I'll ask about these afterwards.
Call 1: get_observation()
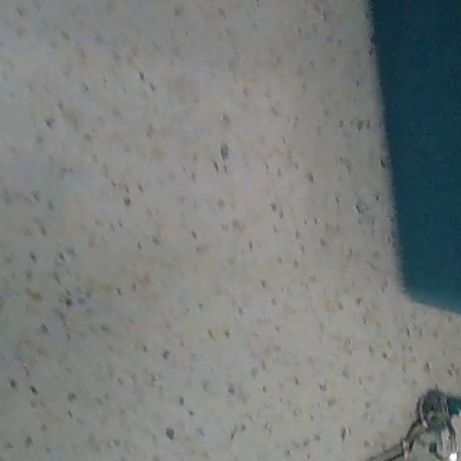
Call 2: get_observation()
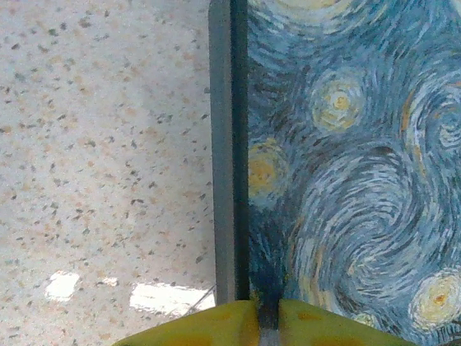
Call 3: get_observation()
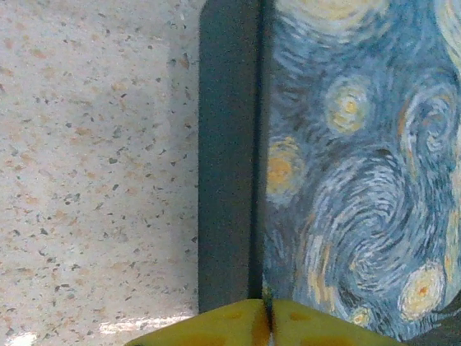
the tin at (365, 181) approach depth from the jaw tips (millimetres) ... 18
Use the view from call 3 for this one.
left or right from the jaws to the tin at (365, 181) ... right
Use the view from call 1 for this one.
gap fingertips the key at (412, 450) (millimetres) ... 185
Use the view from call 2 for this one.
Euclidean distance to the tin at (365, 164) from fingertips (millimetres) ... 52
